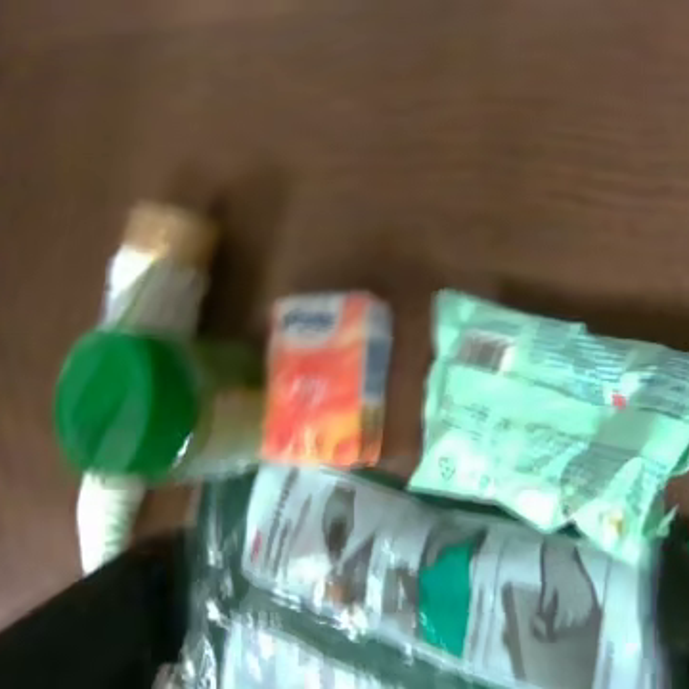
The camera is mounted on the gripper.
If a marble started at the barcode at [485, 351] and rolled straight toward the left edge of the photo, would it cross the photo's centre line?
yes
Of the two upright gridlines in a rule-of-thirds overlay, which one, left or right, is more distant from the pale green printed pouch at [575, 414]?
left
